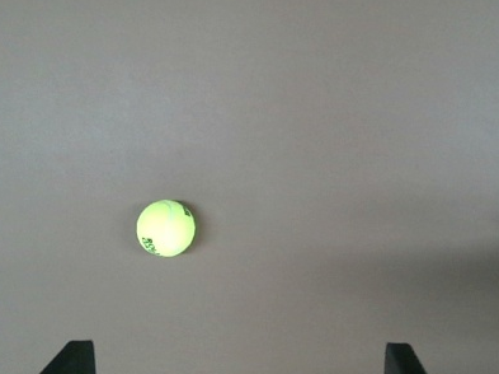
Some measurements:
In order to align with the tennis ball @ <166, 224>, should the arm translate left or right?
Left, as far as I can tell.
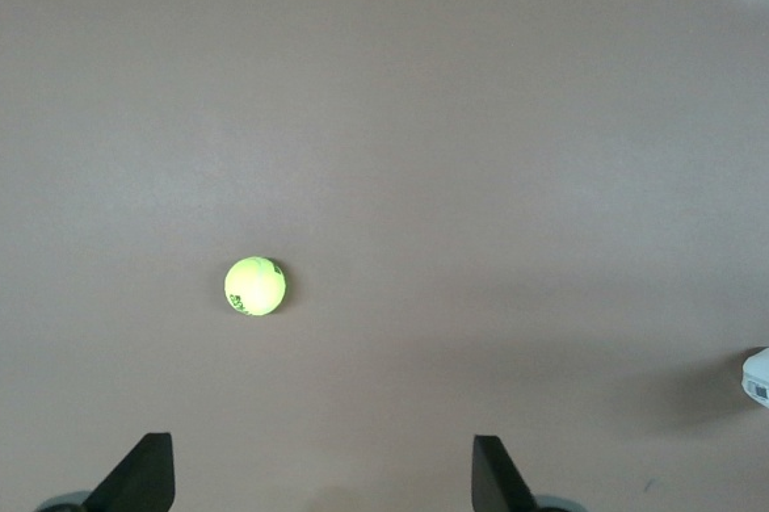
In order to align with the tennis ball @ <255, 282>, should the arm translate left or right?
Left, as far as I can tell.
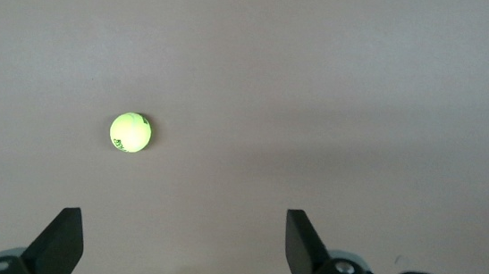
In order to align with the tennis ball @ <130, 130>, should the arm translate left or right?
Left, as far as I can tell.
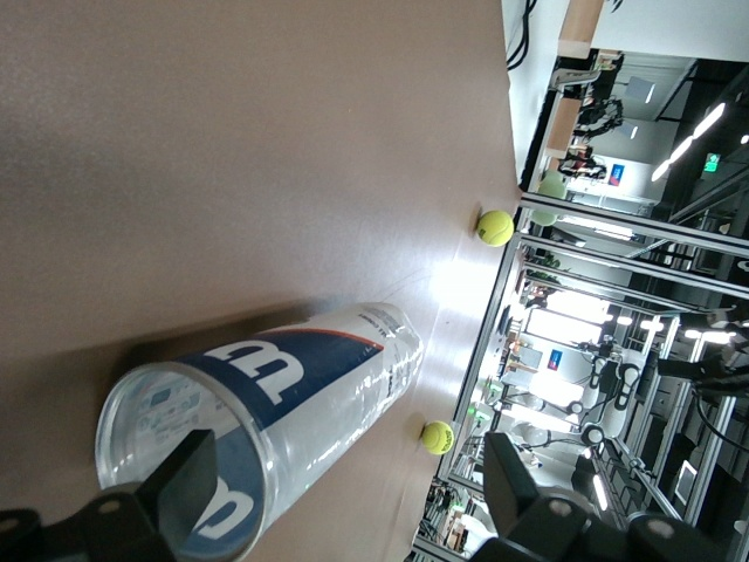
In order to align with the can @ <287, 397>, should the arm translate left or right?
Left, as far as I can tell.
